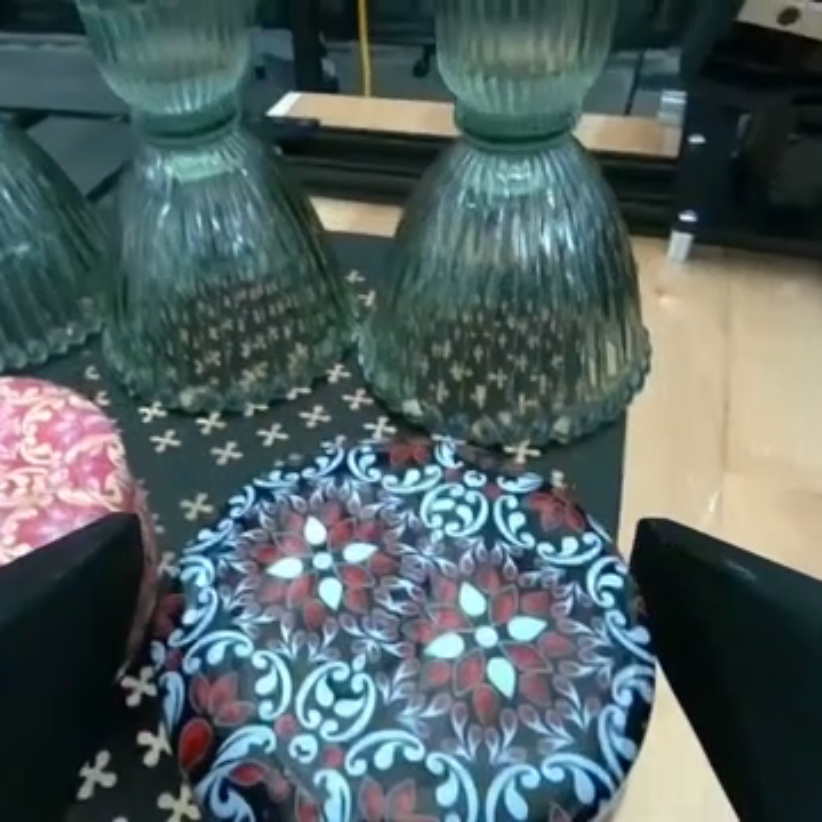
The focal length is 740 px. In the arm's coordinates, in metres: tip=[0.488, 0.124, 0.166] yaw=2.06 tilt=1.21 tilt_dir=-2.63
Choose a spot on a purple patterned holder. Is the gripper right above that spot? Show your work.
Purple patterned holder: pixel (412, 629)
Where the gripper would land: (383, 547)
Error right in the picture ≈ 0.002 m
Error up in the picture ≈ -0.017 m
Picture right, in the arm's axes = (cos(yaw), sin(yaw)) = (cos(2.06), sin(2.06)) = (-0.470, 0.883)
Picture up, in the arm's axes = (-sin(yaw), cos(yaw)) = (-0.883, -0.470)
Move = error right · picture right + error up · picture up = 0.002 · (-0.470, 0.883) + (-0.017) · (-0.883, -0.470) = (0.014, 0.010) m
Goal = tip + move = (0.488, 0.124) + (0.014, 0.010) = (0.502, 0.134) m
Length of the move = √(0.014² + 0.010²) = 0.017 m
Lined up (within 0.02 m)? 0.017 < 0.02, so yes
